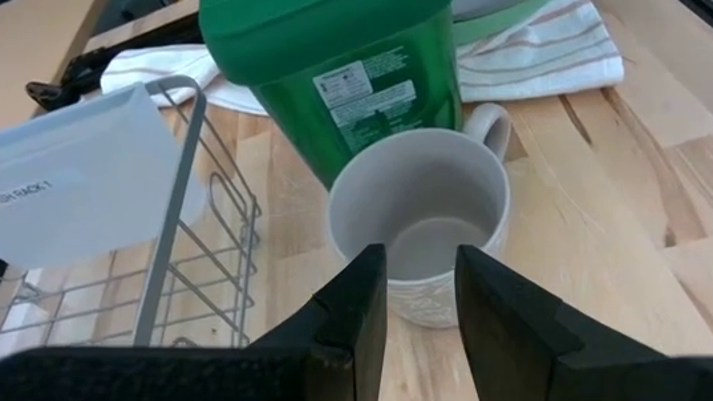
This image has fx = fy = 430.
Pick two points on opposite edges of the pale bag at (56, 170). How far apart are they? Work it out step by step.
Real span ≈ 11.1 cm
Edges: (39, 117), (86, 258)
Span in pixels = √((86 - 39)² + (258 - 117)²) = 149 px
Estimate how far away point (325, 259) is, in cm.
34.3
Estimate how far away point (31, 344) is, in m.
0.38
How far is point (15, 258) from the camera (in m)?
0.33
